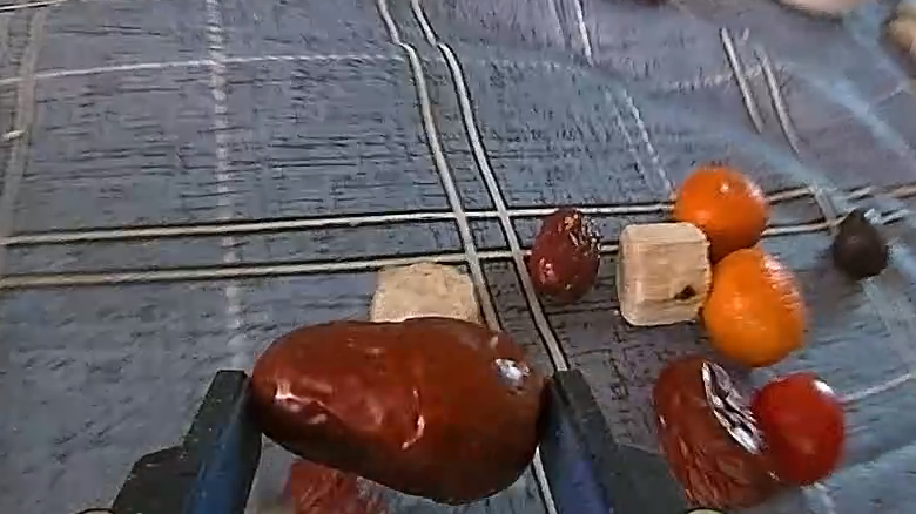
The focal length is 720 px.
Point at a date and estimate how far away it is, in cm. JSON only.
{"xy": [399, 426], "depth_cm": 10.3}
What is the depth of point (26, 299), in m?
0.175
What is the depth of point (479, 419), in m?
0.104
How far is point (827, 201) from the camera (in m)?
0.256
